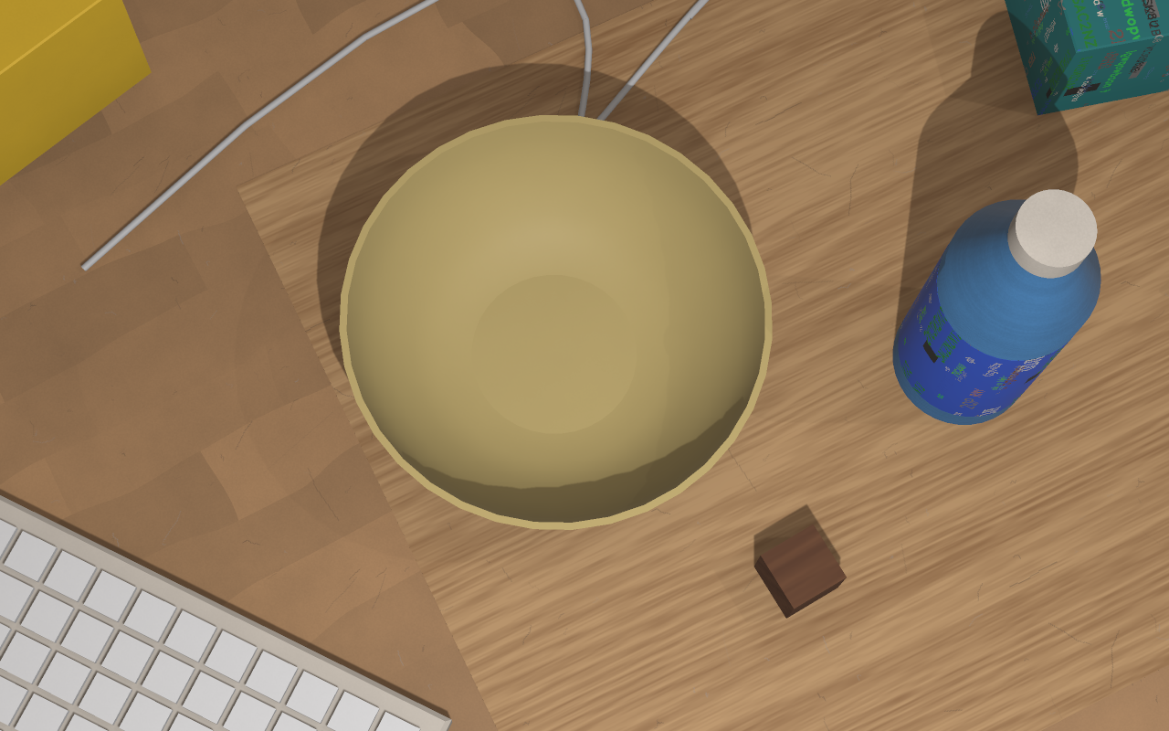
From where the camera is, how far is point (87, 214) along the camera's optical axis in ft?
3.17

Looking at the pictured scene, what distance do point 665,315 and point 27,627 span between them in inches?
11.86

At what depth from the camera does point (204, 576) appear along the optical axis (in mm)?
925

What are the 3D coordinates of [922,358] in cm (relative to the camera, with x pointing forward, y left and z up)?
(90.7, -14.1, 0.3)

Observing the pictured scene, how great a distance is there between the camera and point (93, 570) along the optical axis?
2.976 ft

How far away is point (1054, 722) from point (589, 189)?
303 mm

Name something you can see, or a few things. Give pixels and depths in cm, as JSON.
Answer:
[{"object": "bowl", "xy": [555, 322], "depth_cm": 95.5}]

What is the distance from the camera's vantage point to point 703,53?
3.268ft

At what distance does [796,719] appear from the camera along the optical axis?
0.92 m

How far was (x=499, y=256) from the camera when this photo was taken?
0.96m

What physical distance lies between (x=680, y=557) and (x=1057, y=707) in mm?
171

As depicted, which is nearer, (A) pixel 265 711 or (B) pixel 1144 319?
(A) pixel 265 711

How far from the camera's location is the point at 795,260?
3.184 feet

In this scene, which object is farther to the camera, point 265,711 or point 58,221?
point 58,221

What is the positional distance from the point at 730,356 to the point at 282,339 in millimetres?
197

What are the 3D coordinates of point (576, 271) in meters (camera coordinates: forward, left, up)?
(0.961, 0.003, 0.041)

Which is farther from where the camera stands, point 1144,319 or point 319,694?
point 1144,319

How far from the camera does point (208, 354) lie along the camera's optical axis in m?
0.95
